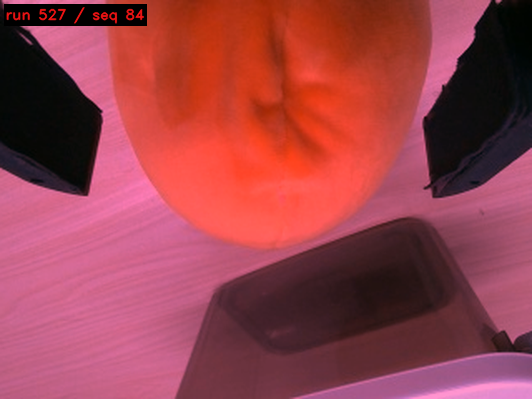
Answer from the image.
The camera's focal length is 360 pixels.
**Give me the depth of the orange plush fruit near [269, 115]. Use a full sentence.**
The image puts the orange plush fruit near [269, 115] at a depth of 113 mm.

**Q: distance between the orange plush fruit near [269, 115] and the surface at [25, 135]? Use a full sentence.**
A string stretched from the orange plush fruit near [269, 115] to the surface at [25, 135] would measure 63 mm.

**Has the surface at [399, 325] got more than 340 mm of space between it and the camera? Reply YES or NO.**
NO.

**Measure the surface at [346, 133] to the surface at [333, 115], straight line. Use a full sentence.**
As the crow flies, the surface at [346, 133] to the surface at [333, 115] is 8 mm.

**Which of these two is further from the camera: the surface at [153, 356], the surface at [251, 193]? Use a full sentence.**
Ranking the surface at [153, 356] and the surface at [251, 193] by depth, the farther comes out as the surface at [153, 356].

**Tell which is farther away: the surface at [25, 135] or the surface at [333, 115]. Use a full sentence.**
Between the surface at [25, 135] and the surface at [333, 115], the one lying at greater depth is the surface at [333, 115].

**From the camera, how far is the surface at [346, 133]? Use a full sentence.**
Along the camera's viewing axis, the surface at [346, 133] is 121 mm out.

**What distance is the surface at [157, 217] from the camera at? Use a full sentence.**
The distance between the lens and the surface at [157, 217] is 273 mm.

